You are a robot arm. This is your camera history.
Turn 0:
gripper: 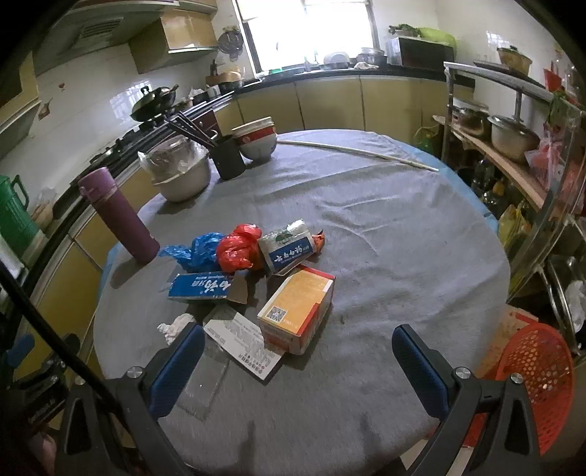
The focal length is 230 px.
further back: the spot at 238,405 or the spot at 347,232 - The spot at 347,232.
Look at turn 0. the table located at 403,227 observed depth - 32.0 cm.
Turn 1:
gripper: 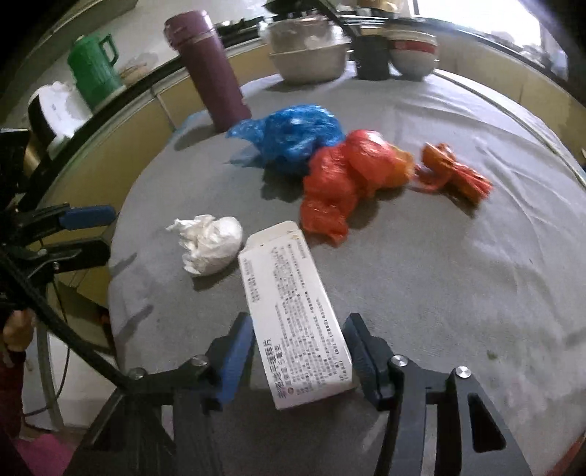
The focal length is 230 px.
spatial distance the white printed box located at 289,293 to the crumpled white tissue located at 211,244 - 6.6 cm.
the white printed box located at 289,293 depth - 12.1 cm.
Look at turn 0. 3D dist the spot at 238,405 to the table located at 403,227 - 33.0 cm.
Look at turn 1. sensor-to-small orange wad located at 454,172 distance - 13.9 cm.
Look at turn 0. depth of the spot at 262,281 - 30.8 cm.
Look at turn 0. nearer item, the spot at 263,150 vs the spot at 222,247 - The spot at 222,247.
